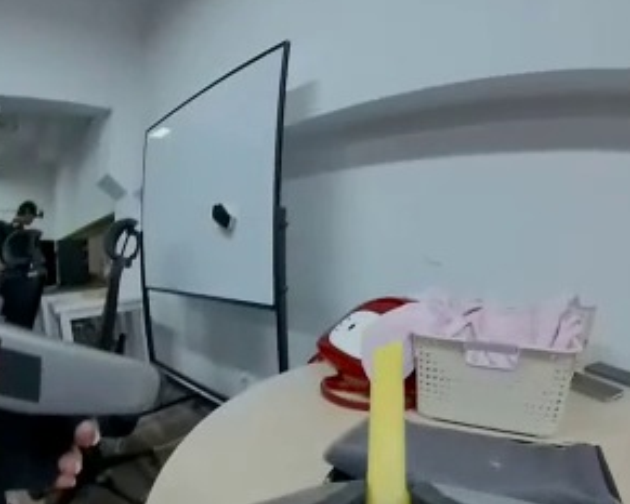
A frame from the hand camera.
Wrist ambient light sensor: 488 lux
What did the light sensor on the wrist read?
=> 488 lux
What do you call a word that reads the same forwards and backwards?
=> A word that reads the same in both directions is called a palindrome.
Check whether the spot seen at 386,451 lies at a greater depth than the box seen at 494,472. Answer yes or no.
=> No.
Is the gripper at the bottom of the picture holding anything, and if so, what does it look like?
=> It appears to be holding an upright yellow stick-like object.
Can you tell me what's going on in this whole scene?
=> The view looks across a light-coloured table holding a cream basket of pink fabric, a red item with a white cartoon-like face and a dark grey flat object. A black-framed whiteboard stands by the wall behind it. On the left there's a hand near a grey device, and a person in dark clothing is farther back in the room.
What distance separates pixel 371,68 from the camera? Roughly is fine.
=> About 101 cm.
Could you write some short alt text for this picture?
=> A pale round-edged table with a basket of pink cloth and a red bag stands near a whiteboard in a white-walled room.
